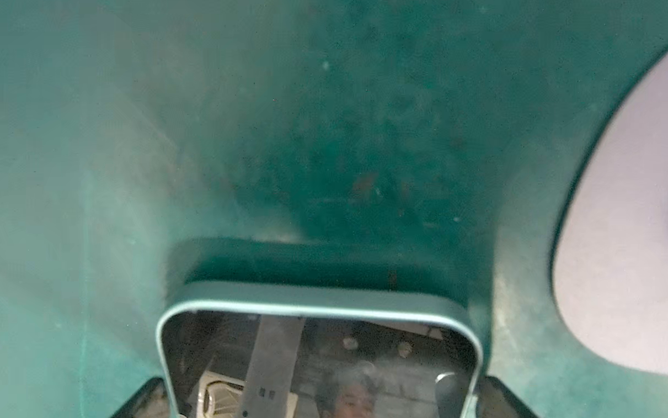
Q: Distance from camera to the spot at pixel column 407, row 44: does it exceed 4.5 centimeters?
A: Yes.
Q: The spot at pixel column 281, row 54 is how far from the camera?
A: Approx. 6.5 centimeters.
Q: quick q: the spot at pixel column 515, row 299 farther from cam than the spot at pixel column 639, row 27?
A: Yes.
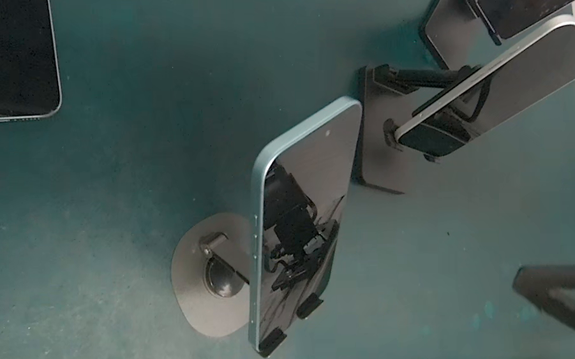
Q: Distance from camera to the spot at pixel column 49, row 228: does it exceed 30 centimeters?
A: No.
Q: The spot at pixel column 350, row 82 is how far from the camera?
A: Approx. 43.7 centimeters.
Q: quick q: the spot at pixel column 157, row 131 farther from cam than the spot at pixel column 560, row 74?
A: No.
